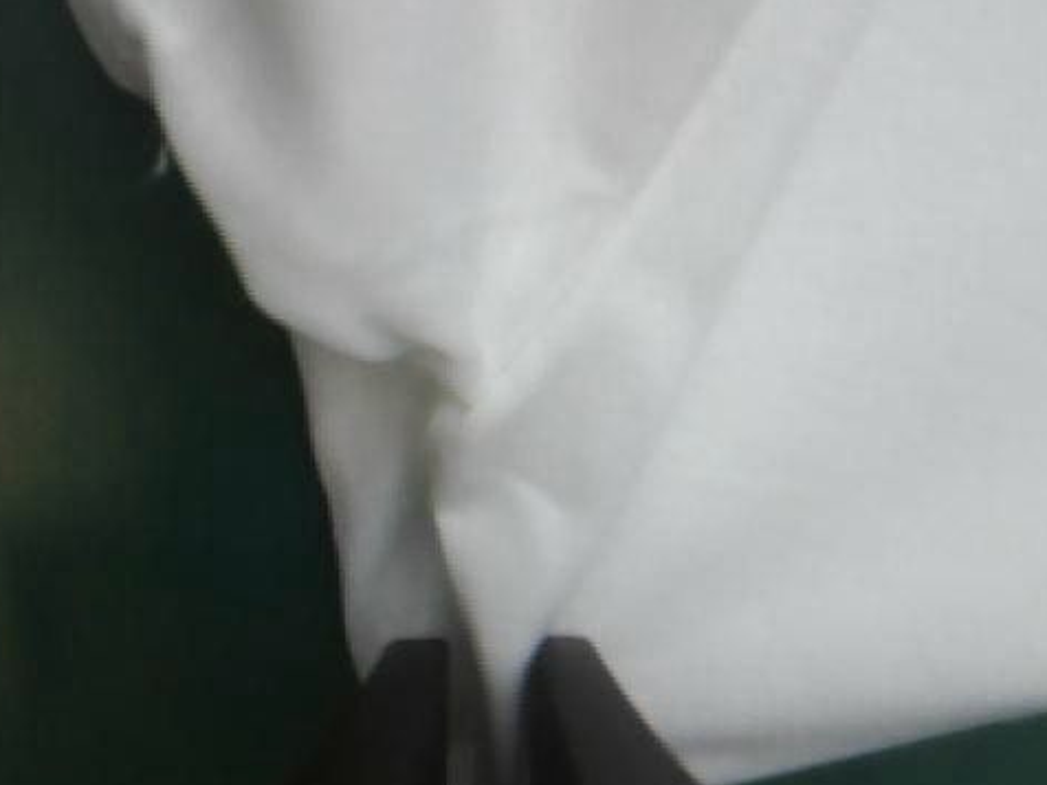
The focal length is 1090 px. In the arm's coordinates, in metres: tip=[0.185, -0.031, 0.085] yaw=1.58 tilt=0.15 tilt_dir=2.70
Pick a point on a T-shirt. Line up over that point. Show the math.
T-shirt: at (781, 355)
Where the gripper would land: (500, 715)
Gap right in the picture ≈ 0.030 m
Gap up in the picture ≈ 0.039 m
Picture right, in the arm's axes = (cos(yaw), sin(yaw)) = (cos(1.58), sin(1.58)) = (-0.009, 1.000)
Picture up, in the arm's axes = (-sin(yaw), cos(yaw)) = (-1.000, -0.009)
Move = gap right × picture right + gap up × picture up = 0.030 × (-0.009, 1.000) + 0.039 × (-1.000, -0.009) = (-0.039, 0.030) m
Target = tip + move = (0.185, -0.031) + (-0.039, 0.030) = (0.146, -0.001) m
Length of the move = √((-0.039)² + 0.030²) = 0.049 m
Lined up already (within 0.02 m)? 0.049 ≥ 0.02, so no
